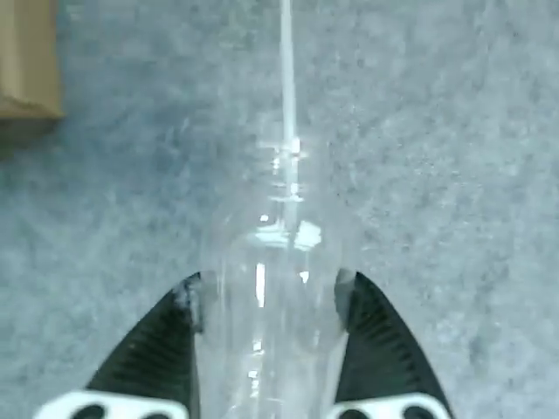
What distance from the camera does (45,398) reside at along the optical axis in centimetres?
18.8

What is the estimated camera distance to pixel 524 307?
8.59 inches

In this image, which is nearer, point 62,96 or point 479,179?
point 62,96

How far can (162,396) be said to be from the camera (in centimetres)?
8.1

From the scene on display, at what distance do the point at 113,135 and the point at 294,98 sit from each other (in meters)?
0.086

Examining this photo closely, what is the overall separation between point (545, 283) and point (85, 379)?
0.804ft

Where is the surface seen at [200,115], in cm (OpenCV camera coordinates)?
(-4.2, -4.5, 18.7)

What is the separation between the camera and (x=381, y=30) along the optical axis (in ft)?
0.638

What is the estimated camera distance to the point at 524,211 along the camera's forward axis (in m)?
0.213

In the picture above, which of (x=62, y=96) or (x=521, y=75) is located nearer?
(x=62, y=96)

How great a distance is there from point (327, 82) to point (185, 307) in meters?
0.133

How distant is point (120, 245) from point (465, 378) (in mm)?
194

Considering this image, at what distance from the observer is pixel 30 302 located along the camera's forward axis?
0.603 feet

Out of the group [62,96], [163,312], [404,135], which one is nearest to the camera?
[163,312]

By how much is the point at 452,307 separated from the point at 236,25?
0.593ft

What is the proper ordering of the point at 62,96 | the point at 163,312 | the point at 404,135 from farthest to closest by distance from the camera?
the point at 404,135 > the point at 62,96 > the point at 163,312

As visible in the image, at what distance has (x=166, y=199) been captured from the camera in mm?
188

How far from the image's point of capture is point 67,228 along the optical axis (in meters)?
0.183

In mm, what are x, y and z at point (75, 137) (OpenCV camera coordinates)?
(-98, -33, 180)

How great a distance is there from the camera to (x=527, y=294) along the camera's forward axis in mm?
218

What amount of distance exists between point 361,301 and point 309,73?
12.3 centimetres

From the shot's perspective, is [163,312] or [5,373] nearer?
[163,312]

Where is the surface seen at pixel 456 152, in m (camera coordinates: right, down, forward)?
(0.086, -0.030, 0.205)
